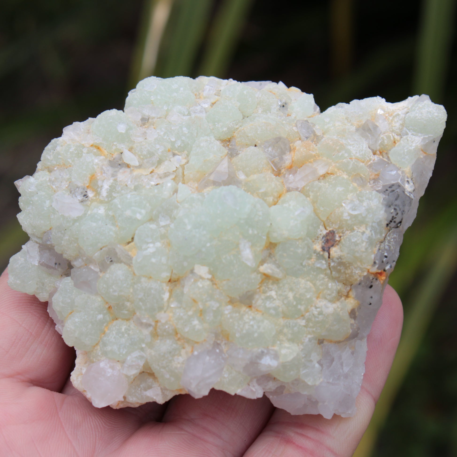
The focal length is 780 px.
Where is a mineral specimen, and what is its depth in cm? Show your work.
Location: (223, 240)
Opposite edges: (15, 288), (424, 188)
Span in the image = √((424 − 15)² + (288 − 188)²) = 421 px
Actual span ≈ 9.0 cm
Depth = focal length × actual span ÷ span in the image = 780 × 9.0 ÷ 421 = 16.7 cm
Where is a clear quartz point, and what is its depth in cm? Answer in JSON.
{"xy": [220, 176], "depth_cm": 16.6}
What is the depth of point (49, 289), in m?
0.178
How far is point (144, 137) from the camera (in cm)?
17.4
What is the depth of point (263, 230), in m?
0.161
